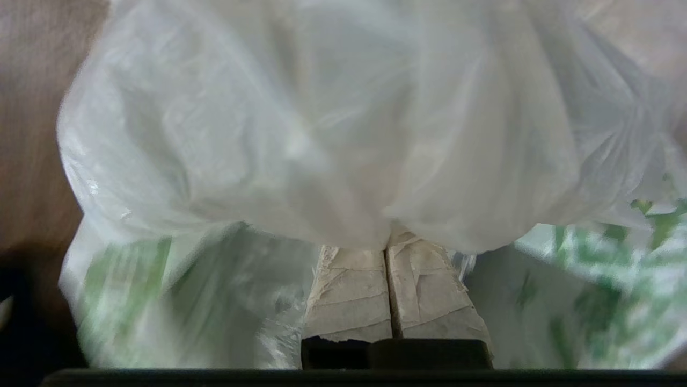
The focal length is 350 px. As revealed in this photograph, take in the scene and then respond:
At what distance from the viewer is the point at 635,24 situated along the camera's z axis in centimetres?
38.4

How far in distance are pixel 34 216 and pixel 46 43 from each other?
8.80 inches

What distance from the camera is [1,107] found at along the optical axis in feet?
1.371

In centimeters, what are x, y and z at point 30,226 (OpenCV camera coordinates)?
(-42.4, 4.3, 45.8)

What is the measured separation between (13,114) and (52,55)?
0.306ft

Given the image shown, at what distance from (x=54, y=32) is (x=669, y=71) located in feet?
2.337

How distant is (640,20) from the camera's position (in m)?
0.383

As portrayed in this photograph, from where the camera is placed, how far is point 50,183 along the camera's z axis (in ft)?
1.448

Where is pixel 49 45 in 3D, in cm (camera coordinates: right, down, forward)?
(-34.6, -17.3, 39.9)

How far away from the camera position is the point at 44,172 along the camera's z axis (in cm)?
43.8

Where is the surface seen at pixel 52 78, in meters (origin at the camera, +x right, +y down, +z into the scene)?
(-0.351, -0.138, 0.408)

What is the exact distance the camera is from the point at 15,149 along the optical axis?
0.431 metres

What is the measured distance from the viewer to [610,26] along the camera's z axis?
38.3 centimetres

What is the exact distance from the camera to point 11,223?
45.8cm

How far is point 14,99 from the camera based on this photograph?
1.362 feet
